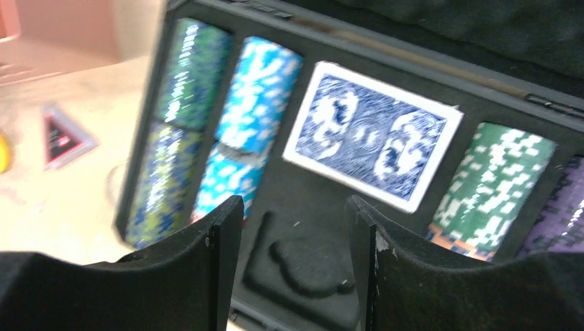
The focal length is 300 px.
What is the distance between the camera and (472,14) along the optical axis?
0.531 feet

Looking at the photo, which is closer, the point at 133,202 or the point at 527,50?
the point at 527,50

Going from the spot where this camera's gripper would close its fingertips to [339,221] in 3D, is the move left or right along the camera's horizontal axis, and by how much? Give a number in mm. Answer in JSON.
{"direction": "right", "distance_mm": 30}

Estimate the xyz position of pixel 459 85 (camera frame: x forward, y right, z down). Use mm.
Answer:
(172, 94, -49)

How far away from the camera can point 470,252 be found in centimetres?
16.7

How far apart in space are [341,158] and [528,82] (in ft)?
0.358

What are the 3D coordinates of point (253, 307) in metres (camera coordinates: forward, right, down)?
(0.229, -0.034, 0.105)

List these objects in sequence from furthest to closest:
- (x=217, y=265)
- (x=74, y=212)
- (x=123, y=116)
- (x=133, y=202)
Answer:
(x=74, y=212)
(x=123, y=116)
(x=133, y=202)
(x=217, y=265)

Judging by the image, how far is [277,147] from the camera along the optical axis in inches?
8.06

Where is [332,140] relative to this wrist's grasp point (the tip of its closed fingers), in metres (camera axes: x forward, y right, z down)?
(0.039, 0.023, -0.034)

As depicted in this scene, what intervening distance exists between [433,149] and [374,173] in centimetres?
3.7

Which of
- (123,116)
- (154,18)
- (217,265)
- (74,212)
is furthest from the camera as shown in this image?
(74,212)

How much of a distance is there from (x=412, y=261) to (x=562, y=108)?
0.525 ft

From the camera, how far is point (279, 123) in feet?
0.660

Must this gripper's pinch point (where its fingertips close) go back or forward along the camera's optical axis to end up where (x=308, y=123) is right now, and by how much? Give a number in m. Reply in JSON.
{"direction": "forward", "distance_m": 0.041}

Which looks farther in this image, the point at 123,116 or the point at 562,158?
the point at 123,116

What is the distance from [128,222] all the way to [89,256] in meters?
0.150

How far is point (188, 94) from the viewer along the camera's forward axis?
0.661 feet

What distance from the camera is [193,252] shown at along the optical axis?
0.259 feet

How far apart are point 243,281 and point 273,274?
2.4cm

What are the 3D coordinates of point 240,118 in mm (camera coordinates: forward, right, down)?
(190, -36, -33)

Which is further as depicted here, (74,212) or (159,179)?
(74,212)

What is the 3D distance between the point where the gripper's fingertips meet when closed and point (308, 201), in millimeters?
56

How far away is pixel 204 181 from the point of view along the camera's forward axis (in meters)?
0.211

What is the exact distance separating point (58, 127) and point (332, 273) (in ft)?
1.016

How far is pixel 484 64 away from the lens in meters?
0.167

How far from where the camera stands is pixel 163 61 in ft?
0.704
